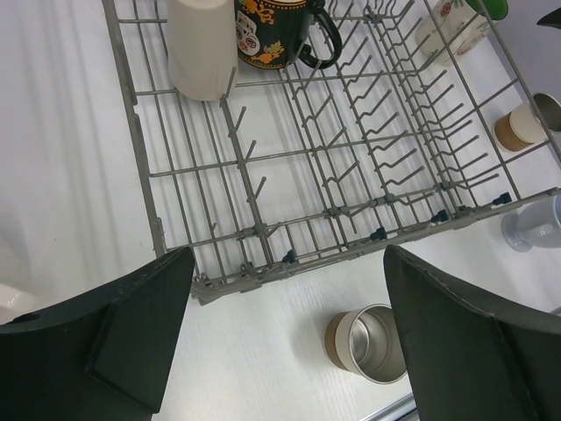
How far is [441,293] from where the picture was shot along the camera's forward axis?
0.09m

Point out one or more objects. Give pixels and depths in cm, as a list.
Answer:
- black mug (276, 31): 39.9 cm
- steel cup (368, 342): 41.0 cm
- rack (333, 213): 43.6 cm
- cream cup (202, 44): 34.7 cm

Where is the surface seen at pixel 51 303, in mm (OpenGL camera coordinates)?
(-238, -94, -345)

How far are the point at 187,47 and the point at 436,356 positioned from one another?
36.1 centimetres

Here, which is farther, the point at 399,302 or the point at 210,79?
the point at 210,79

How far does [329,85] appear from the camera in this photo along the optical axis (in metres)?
0.52

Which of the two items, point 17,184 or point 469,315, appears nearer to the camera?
point 469,315

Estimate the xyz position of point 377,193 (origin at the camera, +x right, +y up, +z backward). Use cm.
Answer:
(13.1, 2.5, -48.5)

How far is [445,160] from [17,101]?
593 millimetres

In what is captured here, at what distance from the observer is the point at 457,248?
0.52 meters

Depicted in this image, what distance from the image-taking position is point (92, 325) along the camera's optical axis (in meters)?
0.07

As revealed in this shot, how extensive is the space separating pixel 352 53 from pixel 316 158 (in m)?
0.21

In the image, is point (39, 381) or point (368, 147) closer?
point (39, 381)

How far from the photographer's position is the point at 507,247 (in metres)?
0.55

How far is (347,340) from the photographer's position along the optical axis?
353mm

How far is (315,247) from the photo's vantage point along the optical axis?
0.44 m

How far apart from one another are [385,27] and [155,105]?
39.5 cm

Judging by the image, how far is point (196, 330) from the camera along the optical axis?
37.6 centimetres
